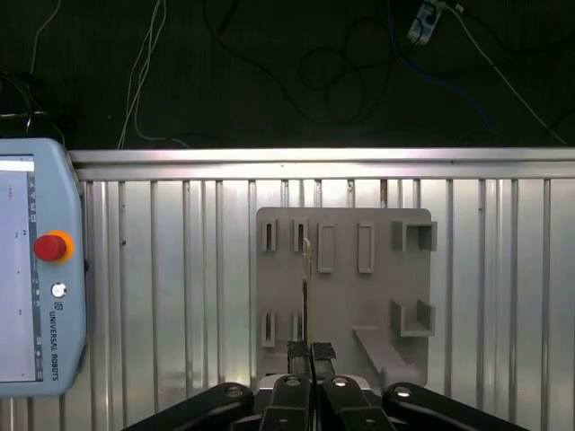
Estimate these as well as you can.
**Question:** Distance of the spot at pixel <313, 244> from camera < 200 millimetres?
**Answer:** nope

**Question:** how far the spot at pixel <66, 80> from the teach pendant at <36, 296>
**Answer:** about 1181 millimetres

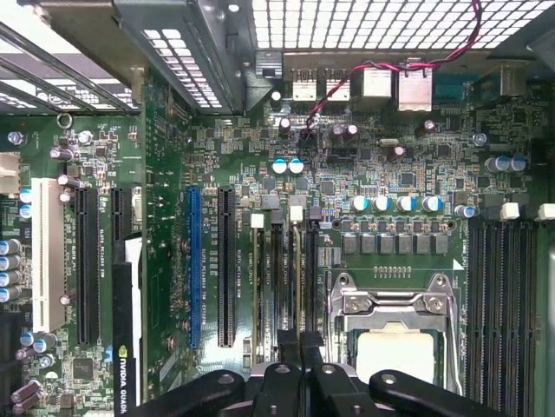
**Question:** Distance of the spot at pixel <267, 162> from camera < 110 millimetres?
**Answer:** nope

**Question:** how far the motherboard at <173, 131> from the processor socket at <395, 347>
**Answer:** about 165 millimetres

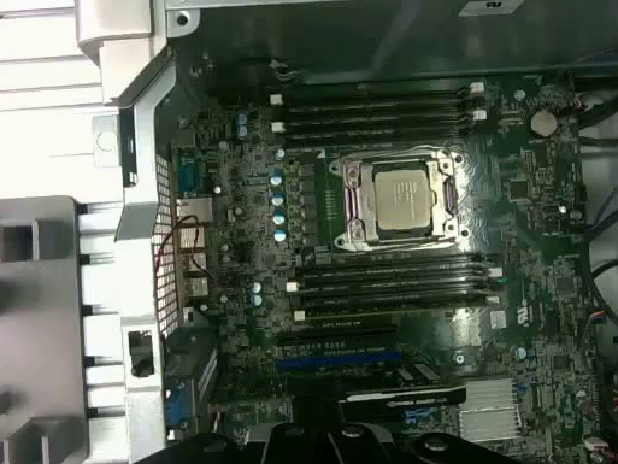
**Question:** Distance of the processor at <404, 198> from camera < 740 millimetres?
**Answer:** yep

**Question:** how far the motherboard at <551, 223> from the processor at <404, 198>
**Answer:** about 117 millimetres

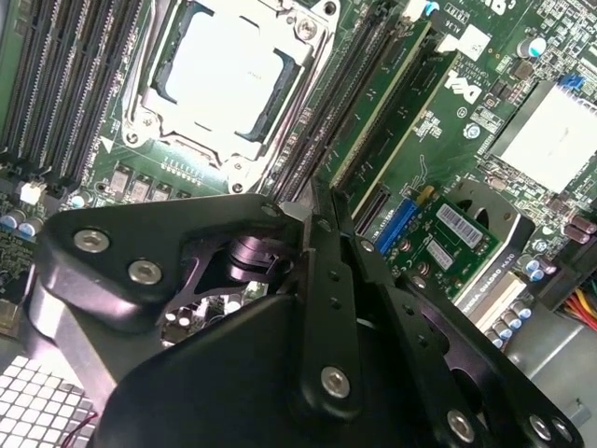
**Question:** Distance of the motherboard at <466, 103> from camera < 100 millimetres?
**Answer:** nope

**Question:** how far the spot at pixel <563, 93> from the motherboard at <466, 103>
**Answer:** about 44 millimetres

